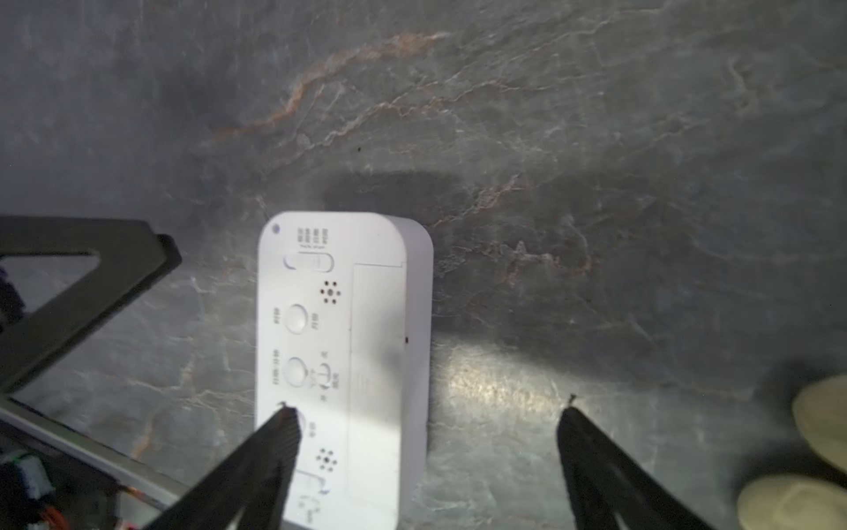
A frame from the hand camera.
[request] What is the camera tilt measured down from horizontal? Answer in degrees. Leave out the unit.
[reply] 73
